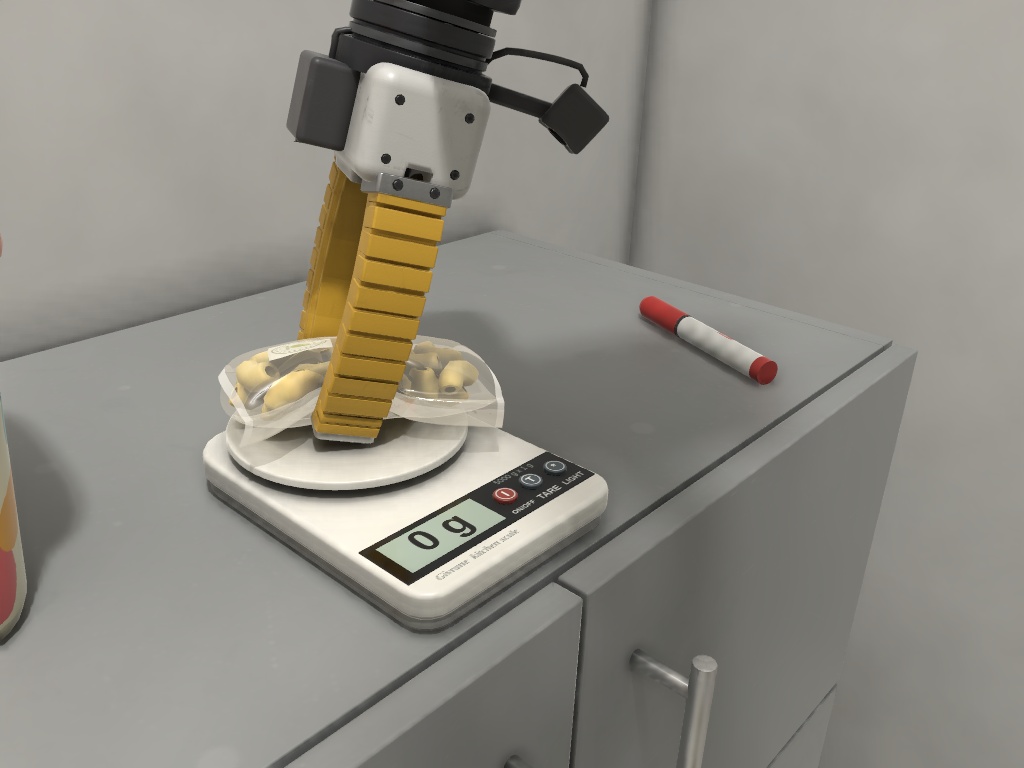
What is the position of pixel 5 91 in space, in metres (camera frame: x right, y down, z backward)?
(-0.309, -0.178, -0.558)

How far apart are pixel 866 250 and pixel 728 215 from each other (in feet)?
0.524

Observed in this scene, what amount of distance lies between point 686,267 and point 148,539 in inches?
30.97

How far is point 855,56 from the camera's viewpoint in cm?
88.3

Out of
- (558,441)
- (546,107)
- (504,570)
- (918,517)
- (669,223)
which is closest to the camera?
(504,570)

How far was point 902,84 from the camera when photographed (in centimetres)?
86.2

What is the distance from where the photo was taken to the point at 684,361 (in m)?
0.633

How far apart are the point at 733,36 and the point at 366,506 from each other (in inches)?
29.54

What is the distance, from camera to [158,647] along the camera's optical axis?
1.180ft

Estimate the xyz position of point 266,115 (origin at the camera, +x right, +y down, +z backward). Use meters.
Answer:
(-0.187, -0.204, -0.696)

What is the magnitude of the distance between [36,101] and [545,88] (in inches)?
19.57

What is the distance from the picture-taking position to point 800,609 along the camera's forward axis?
0.651m

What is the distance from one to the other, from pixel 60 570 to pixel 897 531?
2.842 ft

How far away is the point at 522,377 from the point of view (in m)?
0.600

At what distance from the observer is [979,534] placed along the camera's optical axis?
0.941m

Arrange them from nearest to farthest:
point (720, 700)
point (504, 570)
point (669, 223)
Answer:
1. point (504, 570)
2. point (720, 700)
3. point (669, 223)

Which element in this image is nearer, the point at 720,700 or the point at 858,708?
the point at 720,700

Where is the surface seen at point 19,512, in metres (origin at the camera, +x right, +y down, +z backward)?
(-0.237, 0.062, -0.441)

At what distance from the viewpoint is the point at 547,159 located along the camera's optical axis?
96.0 centimetres

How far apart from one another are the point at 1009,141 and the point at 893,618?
1.738 feet

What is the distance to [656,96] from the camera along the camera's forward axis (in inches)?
41.03

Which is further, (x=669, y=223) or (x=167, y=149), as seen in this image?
(x=669, y=223)

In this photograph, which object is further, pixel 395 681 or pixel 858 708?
pixel 858 708
